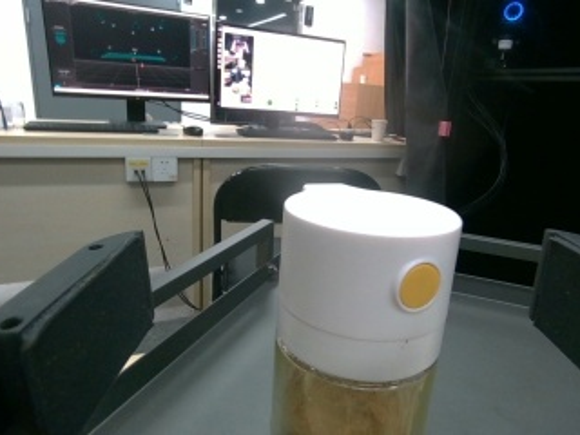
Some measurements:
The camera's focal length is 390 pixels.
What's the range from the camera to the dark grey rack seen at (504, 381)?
271 mm.
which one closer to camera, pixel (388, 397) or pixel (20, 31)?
Pixel (388, 397).
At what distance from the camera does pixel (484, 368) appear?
283 mm.
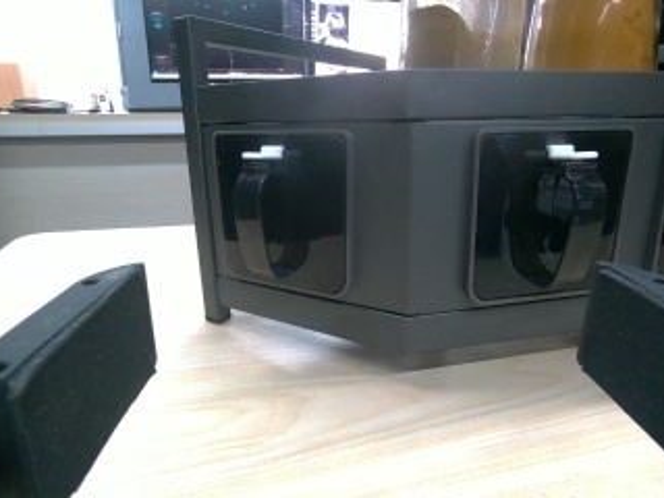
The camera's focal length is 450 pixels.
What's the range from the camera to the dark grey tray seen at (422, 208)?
168 mm.
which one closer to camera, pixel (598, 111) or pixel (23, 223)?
Pixel (598, 111).
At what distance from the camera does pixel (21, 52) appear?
3037 mm.
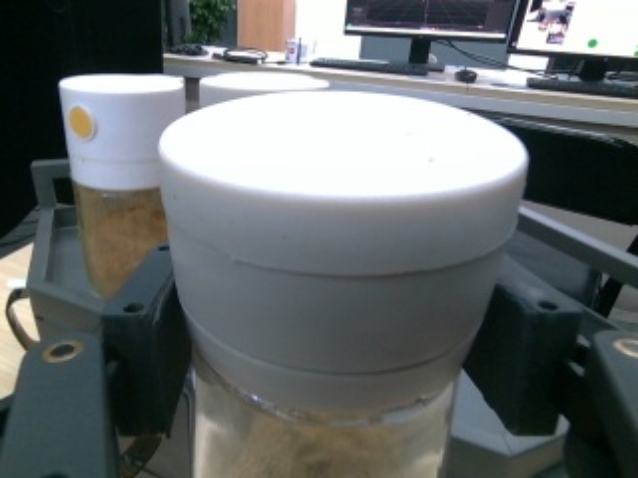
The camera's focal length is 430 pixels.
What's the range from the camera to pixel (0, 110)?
1337 mm.
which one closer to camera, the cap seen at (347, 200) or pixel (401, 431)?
The cap seen at (347, 200).
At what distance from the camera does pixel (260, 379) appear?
67 mm.
